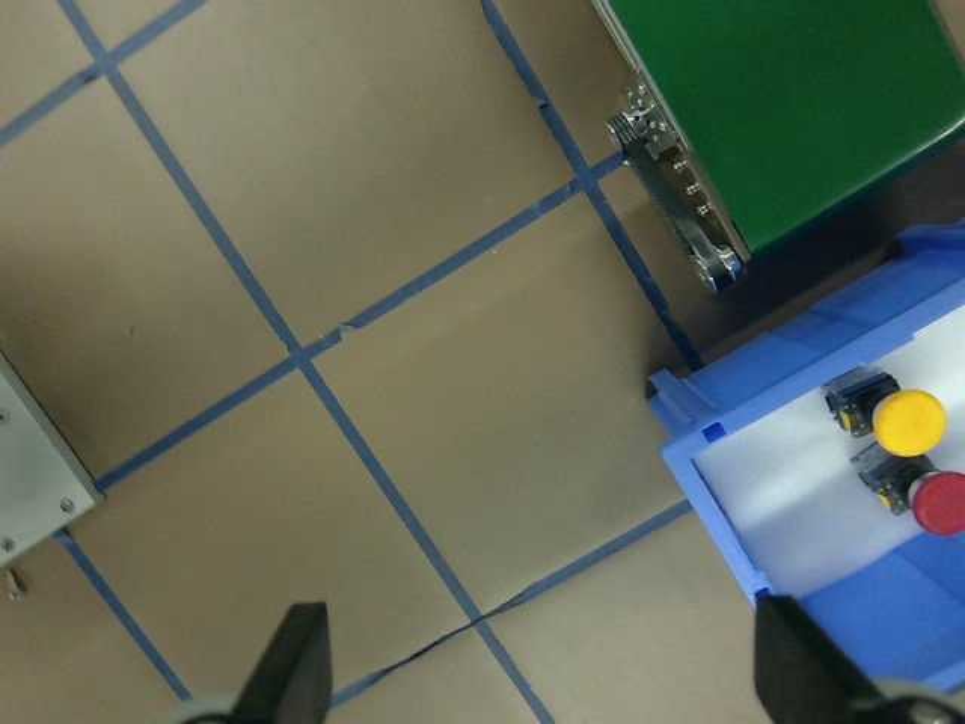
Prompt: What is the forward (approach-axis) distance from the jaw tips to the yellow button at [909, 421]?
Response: around 9.0 inches

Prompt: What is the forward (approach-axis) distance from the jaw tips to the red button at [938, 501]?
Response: around 9.1 inches

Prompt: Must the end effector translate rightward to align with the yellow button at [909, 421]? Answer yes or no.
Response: yes

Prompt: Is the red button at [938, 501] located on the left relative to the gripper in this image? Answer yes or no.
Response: no

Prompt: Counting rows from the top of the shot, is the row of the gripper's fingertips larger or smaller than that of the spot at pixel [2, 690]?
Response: smaller

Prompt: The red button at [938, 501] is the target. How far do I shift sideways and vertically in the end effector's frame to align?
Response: 9.6 inches to the right and 1.8 inches down

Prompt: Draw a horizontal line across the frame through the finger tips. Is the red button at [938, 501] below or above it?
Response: above

